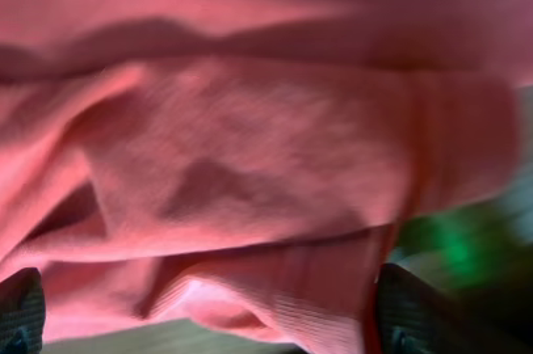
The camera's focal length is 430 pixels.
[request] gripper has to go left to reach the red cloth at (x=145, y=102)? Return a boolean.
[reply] true
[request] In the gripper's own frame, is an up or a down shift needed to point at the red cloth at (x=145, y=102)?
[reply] up
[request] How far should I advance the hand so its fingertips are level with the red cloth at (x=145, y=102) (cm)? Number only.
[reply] 4.2
